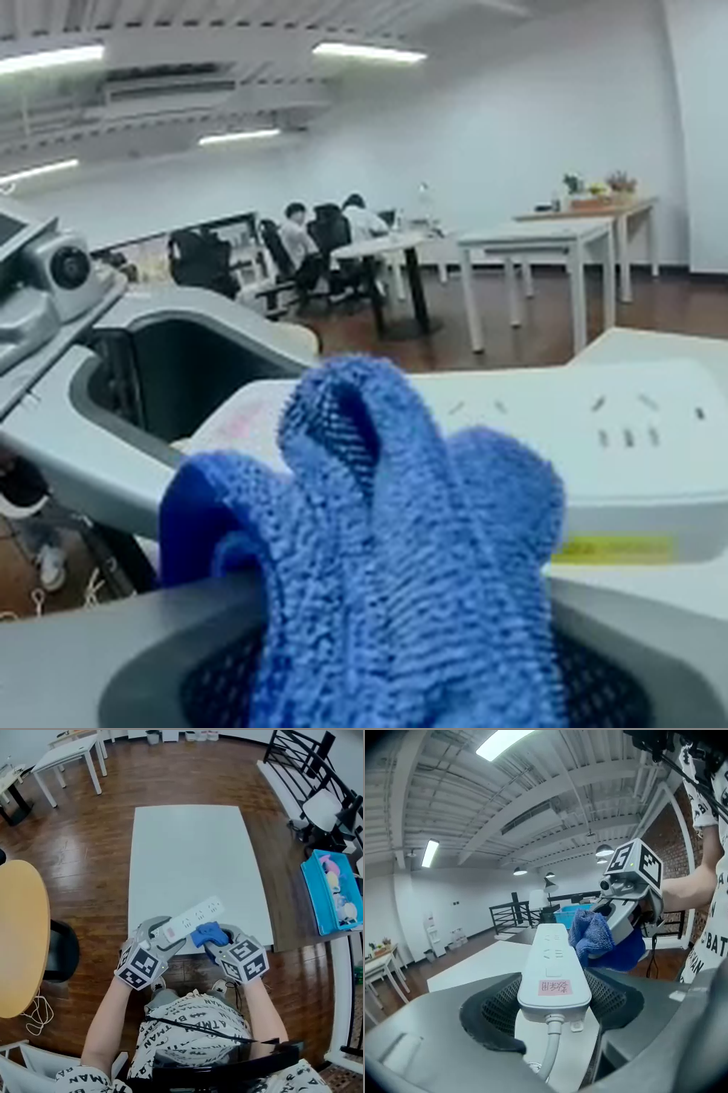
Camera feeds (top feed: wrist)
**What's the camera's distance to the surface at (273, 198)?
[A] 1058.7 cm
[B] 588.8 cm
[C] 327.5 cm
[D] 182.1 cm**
B

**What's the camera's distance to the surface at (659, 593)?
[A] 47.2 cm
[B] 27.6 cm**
B

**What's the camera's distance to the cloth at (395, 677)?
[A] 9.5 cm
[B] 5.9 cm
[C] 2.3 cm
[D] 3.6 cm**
B

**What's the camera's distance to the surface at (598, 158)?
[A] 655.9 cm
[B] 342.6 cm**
B

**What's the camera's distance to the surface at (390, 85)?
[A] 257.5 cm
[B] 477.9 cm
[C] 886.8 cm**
B

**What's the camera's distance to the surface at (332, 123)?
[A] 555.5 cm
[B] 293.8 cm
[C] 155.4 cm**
A

